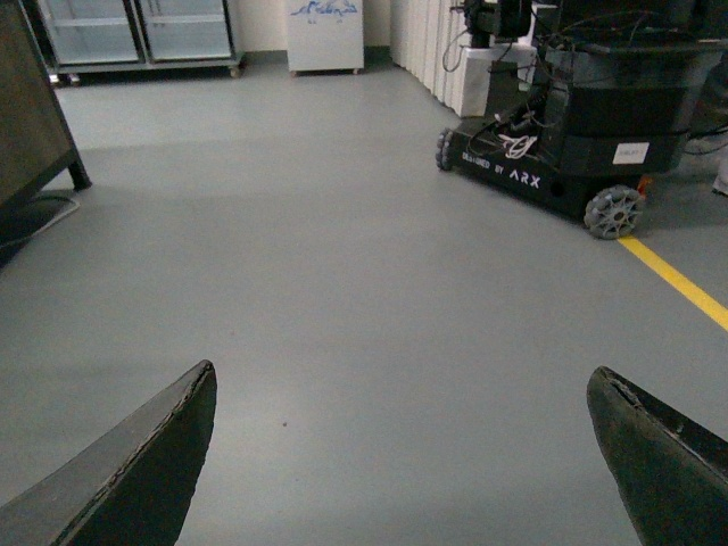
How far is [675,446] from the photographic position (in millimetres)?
75

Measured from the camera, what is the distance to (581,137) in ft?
3.525

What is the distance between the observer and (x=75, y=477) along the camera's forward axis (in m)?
0.067

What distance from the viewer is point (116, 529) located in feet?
0.220

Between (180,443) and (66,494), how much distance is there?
0.81 inches

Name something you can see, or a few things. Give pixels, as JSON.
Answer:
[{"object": "dark furniture leg", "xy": [79, 175]}]

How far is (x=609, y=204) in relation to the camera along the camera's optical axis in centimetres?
117.4

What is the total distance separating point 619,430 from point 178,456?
0.084 meters

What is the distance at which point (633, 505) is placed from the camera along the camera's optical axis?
0.281ft

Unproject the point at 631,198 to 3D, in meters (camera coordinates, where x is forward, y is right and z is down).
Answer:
(1.155, 0.687, -0.205)

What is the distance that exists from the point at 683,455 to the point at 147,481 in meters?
0.088

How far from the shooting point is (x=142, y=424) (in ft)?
0.253

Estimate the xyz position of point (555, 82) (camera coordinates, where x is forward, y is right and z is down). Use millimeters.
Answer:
(1097, 467, -479)

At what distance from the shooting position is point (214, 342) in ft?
3.013
